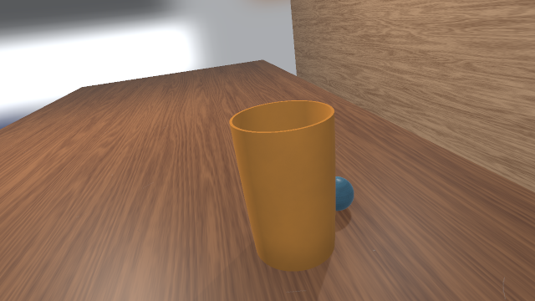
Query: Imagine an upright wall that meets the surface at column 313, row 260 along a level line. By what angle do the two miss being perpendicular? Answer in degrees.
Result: 87°
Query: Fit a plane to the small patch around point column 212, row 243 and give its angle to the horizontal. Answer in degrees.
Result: 0°
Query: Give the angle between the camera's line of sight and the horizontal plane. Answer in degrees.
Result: 23°
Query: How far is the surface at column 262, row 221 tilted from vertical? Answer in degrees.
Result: 3°
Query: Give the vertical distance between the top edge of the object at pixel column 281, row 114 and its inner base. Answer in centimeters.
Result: 14 centimeters
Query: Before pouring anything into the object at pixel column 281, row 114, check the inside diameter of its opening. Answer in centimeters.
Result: 9 centimeters
